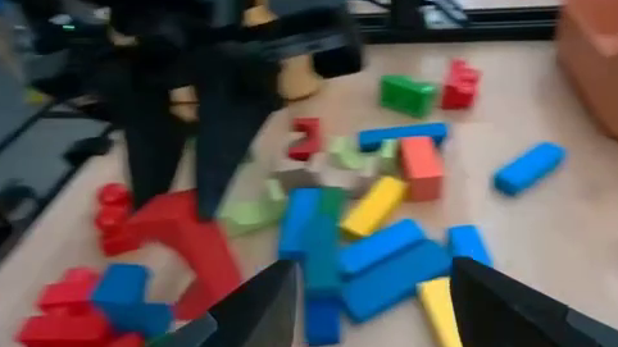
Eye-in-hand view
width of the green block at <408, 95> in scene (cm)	3.8
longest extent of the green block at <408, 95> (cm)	6.4
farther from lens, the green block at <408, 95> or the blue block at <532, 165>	green block
